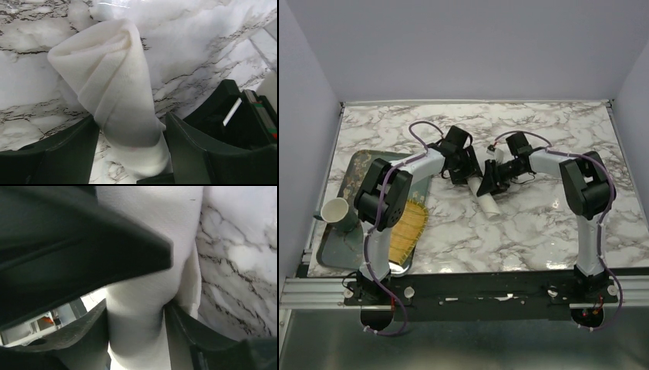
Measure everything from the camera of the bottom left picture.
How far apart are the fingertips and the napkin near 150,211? around 3.0 in
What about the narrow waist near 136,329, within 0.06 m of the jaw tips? yes
